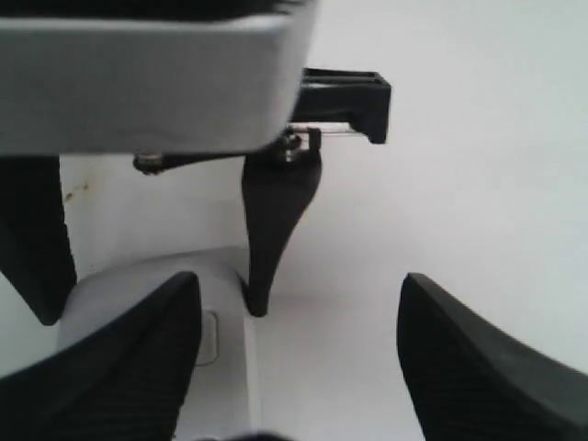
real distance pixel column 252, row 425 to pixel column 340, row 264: 0.077 m
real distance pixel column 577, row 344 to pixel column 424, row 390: 0.115 m
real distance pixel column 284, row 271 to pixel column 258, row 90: 0.147 m
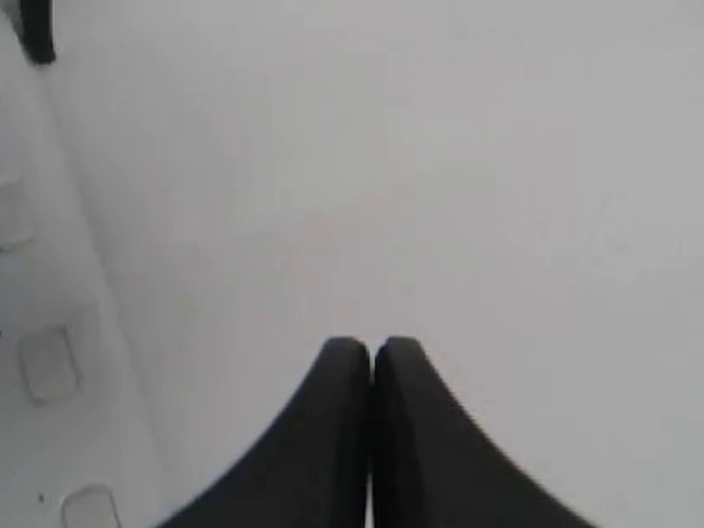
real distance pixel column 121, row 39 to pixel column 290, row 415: 0.221 m
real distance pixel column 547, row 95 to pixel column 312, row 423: 0.219 m
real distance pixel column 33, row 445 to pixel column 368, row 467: 0.138 m
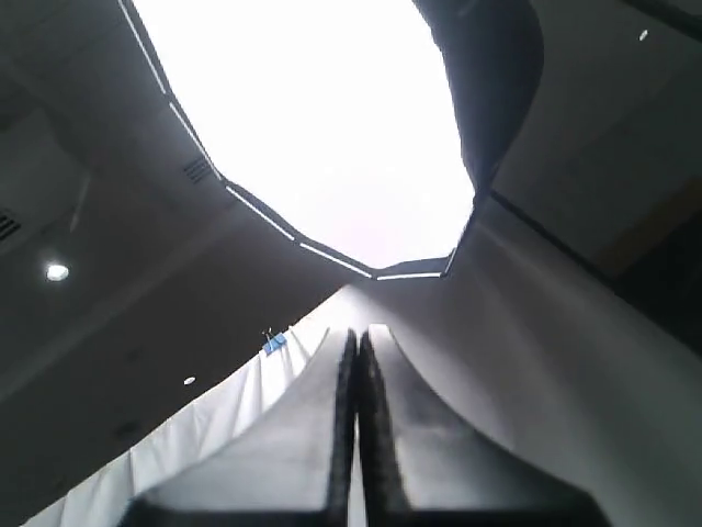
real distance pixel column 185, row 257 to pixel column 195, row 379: 0.982 m
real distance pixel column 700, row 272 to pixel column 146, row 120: 2.796 m
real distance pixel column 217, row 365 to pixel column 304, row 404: 4.374 m
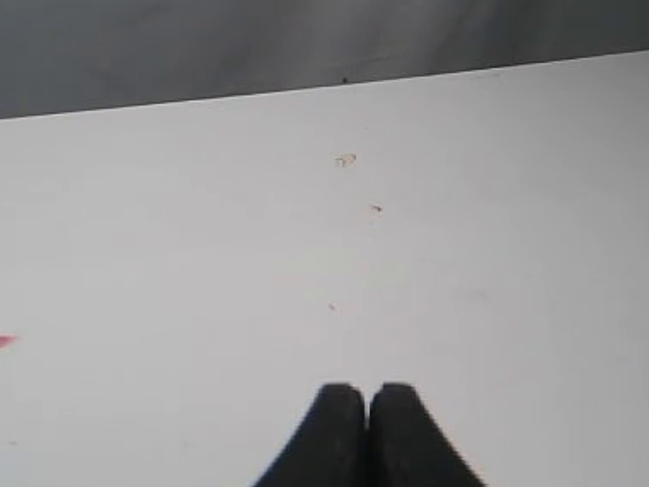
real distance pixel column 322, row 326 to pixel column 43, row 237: 0.200 m
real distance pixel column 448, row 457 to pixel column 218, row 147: 0.528 m
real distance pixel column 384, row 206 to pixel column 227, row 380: 0.169 m
